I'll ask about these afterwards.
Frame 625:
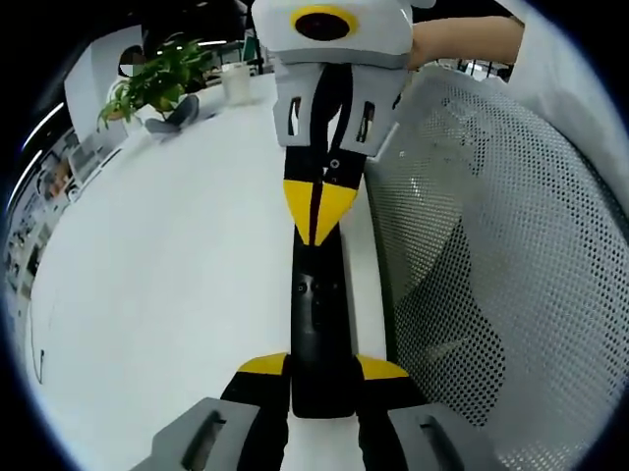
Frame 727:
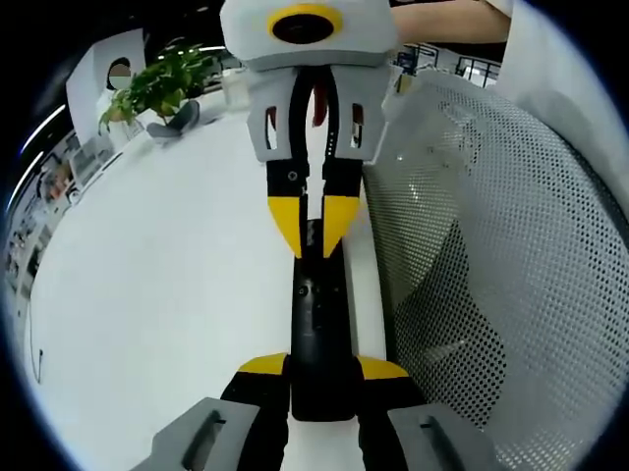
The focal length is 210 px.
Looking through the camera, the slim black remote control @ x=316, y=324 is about 0.115 m away.
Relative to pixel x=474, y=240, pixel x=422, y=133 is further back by 0.042 m.
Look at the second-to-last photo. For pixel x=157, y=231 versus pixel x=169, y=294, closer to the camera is pixel x=169, y=294.
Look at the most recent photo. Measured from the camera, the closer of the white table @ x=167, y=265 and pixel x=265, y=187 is the white table @ x=167, y=265.
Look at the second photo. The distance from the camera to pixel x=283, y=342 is 0.132 m.
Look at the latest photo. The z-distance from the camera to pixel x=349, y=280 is 0.160 m.
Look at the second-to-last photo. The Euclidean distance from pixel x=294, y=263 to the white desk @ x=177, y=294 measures 0.112 m.
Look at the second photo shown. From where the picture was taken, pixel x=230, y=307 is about 0.146 m away.
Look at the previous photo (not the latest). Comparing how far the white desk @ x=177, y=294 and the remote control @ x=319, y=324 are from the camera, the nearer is the remote control.
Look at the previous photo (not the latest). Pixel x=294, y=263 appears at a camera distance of 0.149 m.
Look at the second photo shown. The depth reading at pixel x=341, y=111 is 0.091 m.
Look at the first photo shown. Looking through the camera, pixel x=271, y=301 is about 0.148 m away.
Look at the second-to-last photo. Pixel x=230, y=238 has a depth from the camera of 0.181 m.
